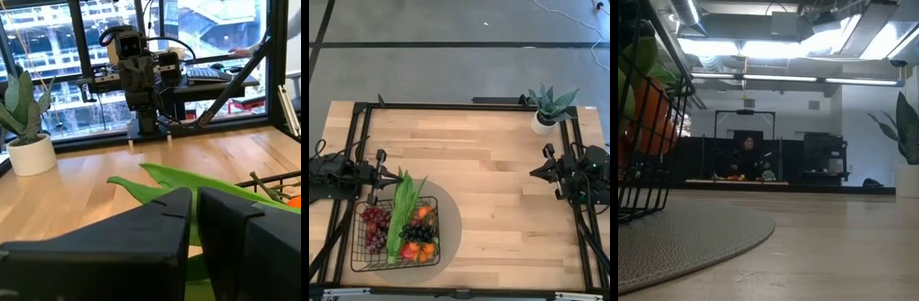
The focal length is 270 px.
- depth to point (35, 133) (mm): 649
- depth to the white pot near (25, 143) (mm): 653
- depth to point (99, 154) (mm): 717
